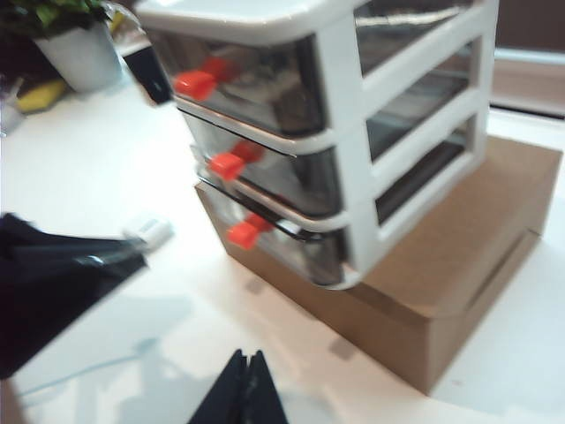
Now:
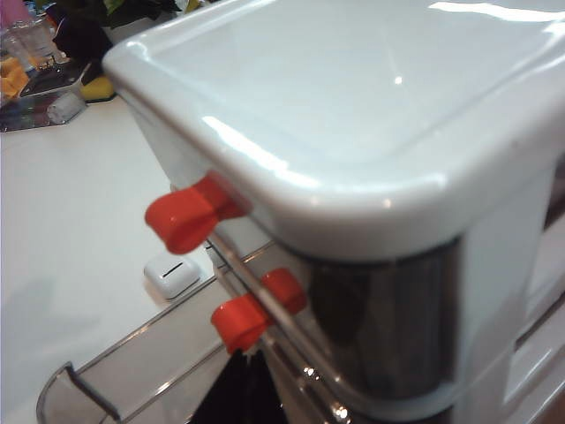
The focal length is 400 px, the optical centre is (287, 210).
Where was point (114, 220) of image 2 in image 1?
[81, 205]
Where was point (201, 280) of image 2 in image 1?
[175, 234]
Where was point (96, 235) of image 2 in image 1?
[67, 219]
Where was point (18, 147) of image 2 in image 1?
out of view
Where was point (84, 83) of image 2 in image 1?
[19, 97]
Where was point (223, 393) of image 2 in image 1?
on the gripper
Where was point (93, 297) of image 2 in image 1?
hidden
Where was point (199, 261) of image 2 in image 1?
[171, 221]
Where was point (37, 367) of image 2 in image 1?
hidden
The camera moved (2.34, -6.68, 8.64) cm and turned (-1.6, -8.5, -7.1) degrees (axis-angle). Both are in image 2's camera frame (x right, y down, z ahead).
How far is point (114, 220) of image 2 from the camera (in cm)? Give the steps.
Same point in image 1: (81, 205)
Lens distortion: small
Without the rotation = (81, 205) rotated by (1.6, 8.5, 7.1) degrees = (154, 174)
Disparity in y = 174 - 220 = -46 px
Pixels from centre = 174 - 210 = -36 px
Depth = (focal length · move down - pixels from centre · move ahead) / disparity = (400 · (-6.68) - (-36) · 8.64) / (-46) = (-2672 - (-311.04)) / (-46) = -2360.96 / (-46) = 51.3 cm
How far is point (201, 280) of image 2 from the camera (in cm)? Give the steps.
Same point in image 1: (175, 234)
Lens distortion: small
Without the rotation = (175, 234) rotated by (1.6, 8.5, 7.1) degrees = (235, 212)
Disparity in y = 212 - 280 = -68 px
Pixels from centre = 212 - 210 = 2 px
Depth = (focal length · move down - pixels from centre · move ahead) / disparity = (400 · (-6.68) - 2 · 8.64) / (-68) = (-2672 - 17.28) / (-68) = -2689.28 / (-68) = 39.5 cm
